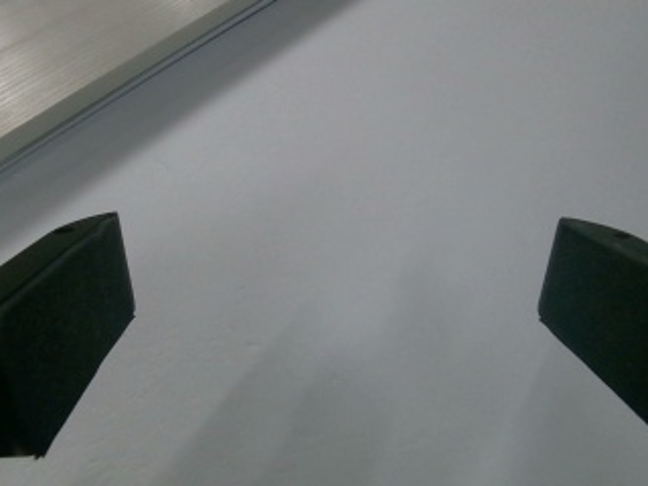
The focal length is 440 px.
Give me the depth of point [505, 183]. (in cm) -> The depth is 18.3 cm.
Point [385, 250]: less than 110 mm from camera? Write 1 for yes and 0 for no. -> 0
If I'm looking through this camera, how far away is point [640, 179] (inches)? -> That's 7.2 in.
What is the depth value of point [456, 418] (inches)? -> I'd estimate 5.1 in.
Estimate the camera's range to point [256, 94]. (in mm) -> 221 mm, roughly.
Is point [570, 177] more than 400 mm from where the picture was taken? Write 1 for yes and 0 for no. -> 0
